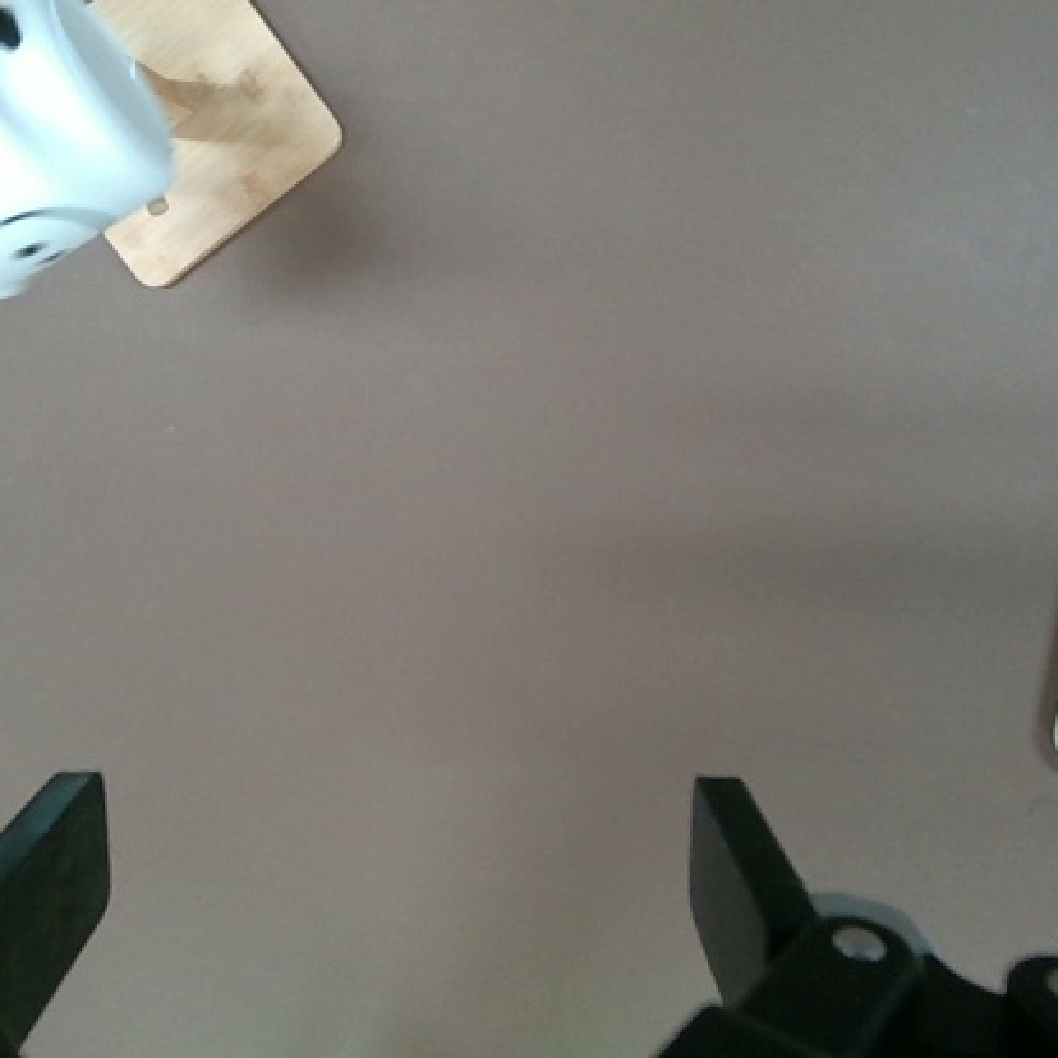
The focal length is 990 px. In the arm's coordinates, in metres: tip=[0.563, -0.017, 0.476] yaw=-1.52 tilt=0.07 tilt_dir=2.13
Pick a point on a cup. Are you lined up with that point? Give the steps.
Cup: at (11, 136)
Spot straight below the gripper: (496, 458)
Offset right in the picture ≈ -0.149 m
Offset up in the picture ≈ 0.150 m
Picture right, in the arm's axes = (cos(yaw), sin(yaw)) = (cos(-1.52), sin(-1.52)) = (0.051, -0.999)
Picture up, in the arm's axes = (-sin(yaw), cos(yaw)) = (0.999, 0.051)
Move = offset right × picture right + offset up × picture up = -0.149 × (0.051, -0.999) + 0.150 × (0.999, 0.051) = (0.142, 0.157) m
New position = tip + move = (0.563, -0.017) + (0.142, 0.157) = (0.705, 0.140) m
Distance to move = √(0.142² + 0.157²) = 0.212 m
Lined up (within 0.02 m)? 0.212 ≥ 0.02, so no
